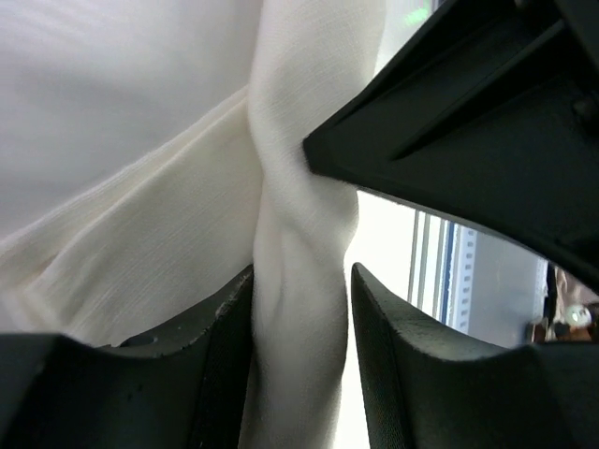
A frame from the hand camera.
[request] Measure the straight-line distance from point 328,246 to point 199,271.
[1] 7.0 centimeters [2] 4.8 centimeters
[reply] 2
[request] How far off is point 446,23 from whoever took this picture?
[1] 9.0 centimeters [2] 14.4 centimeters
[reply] 1
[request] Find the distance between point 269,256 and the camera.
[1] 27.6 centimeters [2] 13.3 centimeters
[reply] 2
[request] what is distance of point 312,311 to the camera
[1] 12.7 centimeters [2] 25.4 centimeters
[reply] 1
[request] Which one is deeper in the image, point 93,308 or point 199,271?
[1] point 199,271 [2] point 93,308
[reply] 1
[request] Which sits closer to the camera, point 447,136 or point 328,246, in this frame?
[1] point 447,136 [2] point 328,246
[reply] 1
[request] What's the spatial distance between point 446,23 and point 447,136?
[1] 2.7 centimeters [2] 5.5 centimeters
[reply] 1
